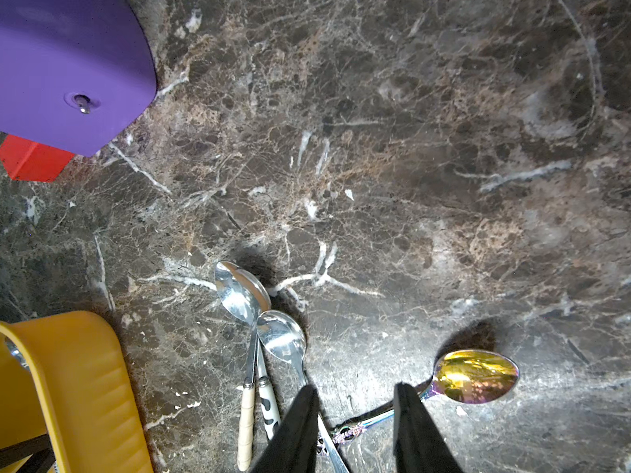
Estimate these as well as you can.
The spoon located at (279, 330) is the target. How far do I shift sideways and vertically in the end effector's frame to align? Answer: 5.6 cm to the left, 5.6 cm down
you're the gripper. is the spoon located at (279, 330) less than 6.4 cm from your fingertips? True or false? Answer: false
